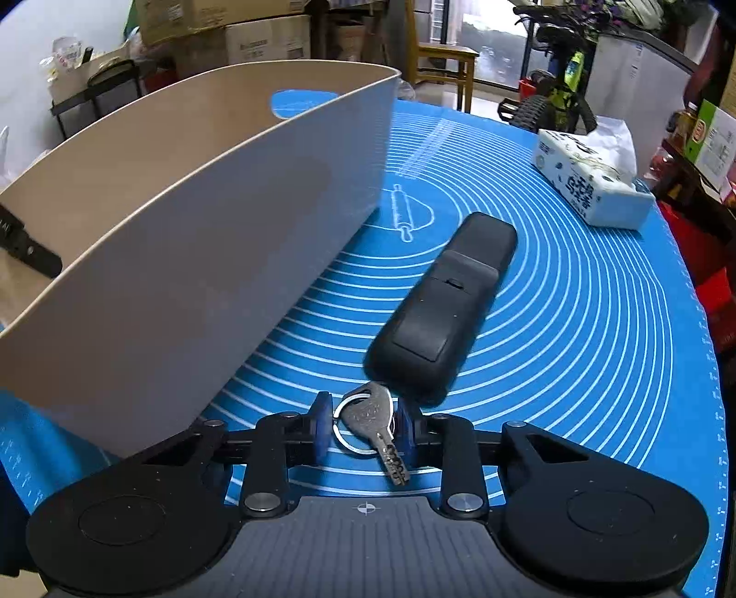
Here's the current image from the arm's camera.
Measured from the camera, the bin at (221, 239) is 11.3cm away.
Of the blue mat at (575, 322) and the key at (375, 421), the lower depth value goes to the key.
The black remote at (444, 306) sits 18.3cm from the camera.
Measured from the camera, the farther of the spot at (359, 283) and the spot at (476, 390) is the spot at (359, 283).
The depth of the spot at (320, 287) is 22.0cm.
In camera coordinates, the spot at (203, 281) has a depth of 11.4cm.
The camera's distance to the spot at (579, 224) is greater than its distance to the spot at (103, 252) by 21.3cm.
